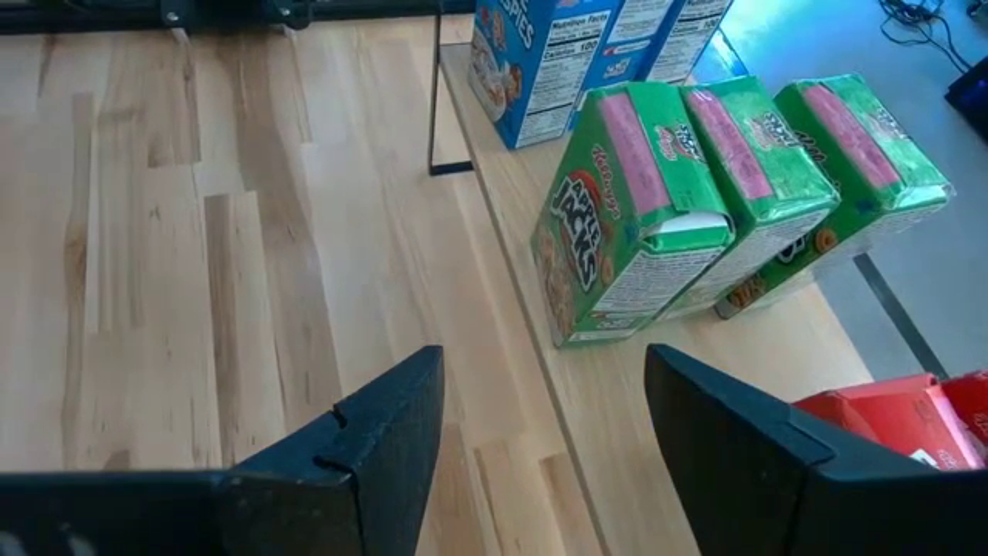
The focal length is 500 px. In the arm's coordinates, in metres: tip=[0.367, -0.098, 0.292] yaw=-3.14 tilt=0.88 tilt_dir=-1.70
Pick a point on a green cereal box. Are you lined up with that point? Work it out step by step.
Green cereal box: pixel (633, 229)
Going straight down, the gripper lands at: (453, 499)
Error right in the picture: about 0.043 m
Error up in the picture: about 0.066 m
Picture right, in the arm's axes = (cos(yaw), sin(yaw)) = (cos(-3.14), sin(-3.14)) = (-1.000, -0.002)
Picture up, in the arm's axes = (-sin(yaw), cos(yaw)) = (0.002, -1.000)
Move = error right * picture right + error up * picture up = 0.043 * (-1.000, -0.002) + 0.066 * (0.002, -1.000) = (-0.043, -0.066) m
New position = tip + move = (0.367, -0.098) + (-0.043, -0.066) = (0.324, -0.164) m
Length of the move = sqrt((-0.043)^2 + (-0.066)^2) = 0.079 m
Lined up (within 0.02 m)? 0.079 >= 0.02, so no
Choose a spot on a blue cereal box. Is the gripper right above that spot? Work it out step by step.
Blue cereal box: pixel (536, 36)
Going straight down, the gripper lands at: (453, 499)
Error right in the picture: about 0.016 m
Error up in the picture: about 0.201 m
Picture right, in the arm's axes = (cos(yaw), sin(yaw)) = (cos(-3.14), sin(-3.14)) = (-1.000, -0.002)
Picture up, in the arm's axes = (-sin(yaw), cos(yaw)) = (0.002, -1.000)
Move = error right * picture right + error up * picture up = 0.016 * (-1.000, -0.002) + 0.201 * (0.002, -1.000) = (-0.016, -0.201) m
New position = tip + move = (0.367, -0.098) + (-0.016, -0.201) = (0.351, -0.299) m
Length of the move = sqrt((-0.016)^2 + (-0.201)^2) = 0.202 m
Lined up (within 0.02 m)? 0.202 >= 0.02, so no
